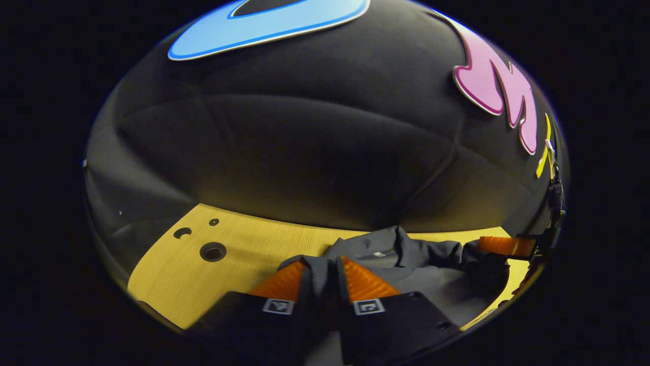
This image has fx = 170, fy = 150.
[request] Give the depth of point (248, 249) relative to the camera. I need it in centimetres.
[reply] About 25.2 cm.
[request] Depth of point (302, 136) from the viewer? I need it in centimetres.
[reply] About 17.6 cm.
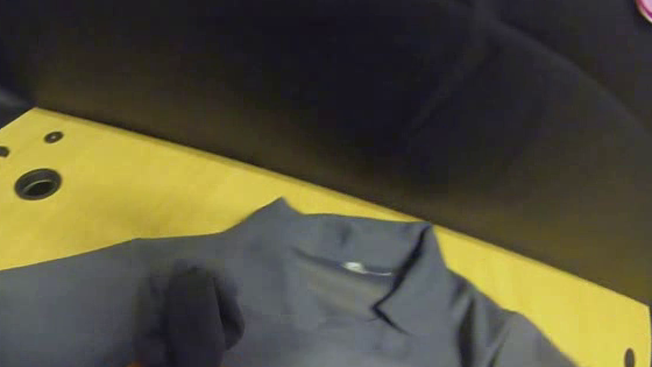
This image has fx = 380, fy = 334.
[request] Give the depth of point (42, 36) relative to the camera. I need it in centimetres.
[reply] About 25.6 cm.
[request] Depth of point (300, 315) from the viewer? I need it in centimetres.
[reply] About 26.4 cm.
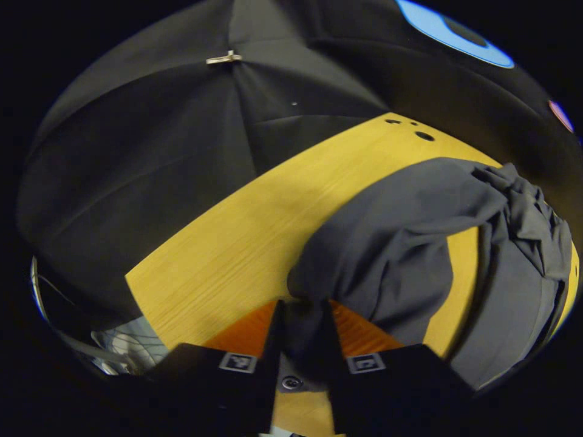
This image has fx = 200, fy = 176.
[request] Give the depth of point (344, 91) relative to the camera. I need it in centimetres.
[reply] About 42.2 cm.
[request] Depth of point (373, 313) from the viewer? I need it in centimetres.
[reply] About 12.0 cm.
